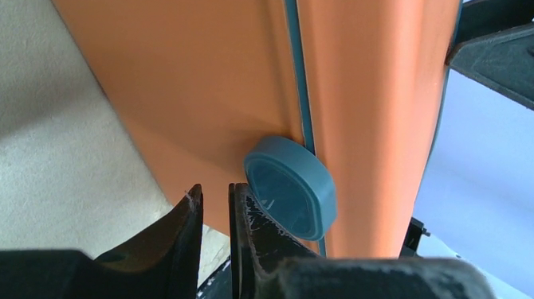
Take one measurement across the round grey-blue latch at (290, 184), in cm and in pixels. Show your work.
True size ≈ 4.5 cm
Endpoints: (253, 149), (332, 223)
Apparent size = √((332 − 253)² + (223 − 149)²) = 108 px
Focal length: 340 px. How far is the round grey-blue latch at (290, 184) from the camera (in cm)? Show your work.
Depth = focal length × true size / apparent size = 340 × 4.5 / 108 = 14.2 cm
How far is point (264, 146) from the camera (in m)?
0.137
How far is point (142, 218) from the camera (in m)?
0.240
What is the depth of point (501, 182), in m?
0.576
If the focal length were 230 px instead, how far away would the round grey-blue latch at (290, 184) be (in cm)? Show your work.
Depth = focal length × true size / apparent size = 230 × 4.5 / 108 = 9.6 cm
